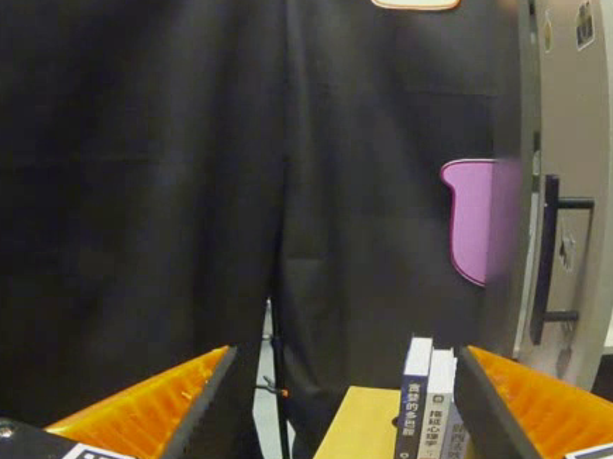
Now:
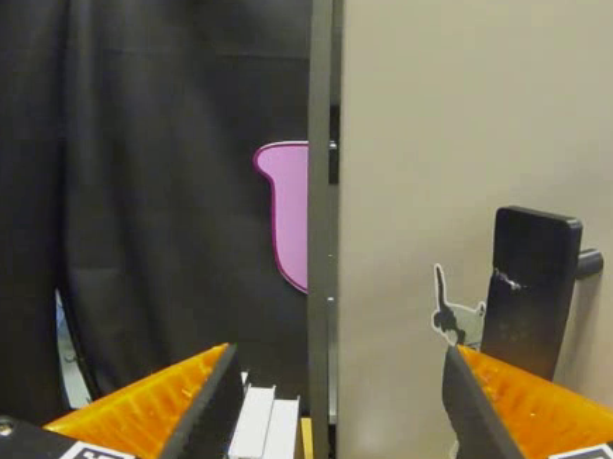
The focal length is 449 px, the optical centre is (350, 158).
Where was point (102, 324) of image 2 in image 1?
[304, 305]
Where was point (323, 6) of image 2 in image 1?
[529, 72]
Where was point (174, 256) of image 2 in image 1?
[367, 251]
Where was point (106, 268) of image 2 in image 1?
[311, 259]
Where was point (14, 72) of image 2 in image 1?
[254, 100]
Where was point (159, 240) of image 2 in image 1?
[357, 237]
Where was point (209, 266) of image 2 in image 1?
[396, 259]
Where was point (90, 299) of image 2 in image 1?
[297, 284]
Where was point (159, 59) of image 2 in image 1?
[362, 92]
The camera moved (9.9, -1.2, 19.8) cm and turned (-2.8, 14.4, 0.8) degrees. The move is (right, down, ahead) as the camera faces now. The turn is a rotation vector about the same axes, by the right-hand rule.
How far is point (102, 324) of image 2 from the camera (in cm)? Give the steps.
In image 1: (304, 305)
Lens distortion: too large to triangulate
Depth by eye ≈ 60.4 cm
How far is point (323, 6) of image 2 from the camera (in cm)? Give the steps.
In image 1: (529, 72)
Lens distortion: too large to triangulate
Depth by eye ≈ 31.3 cm
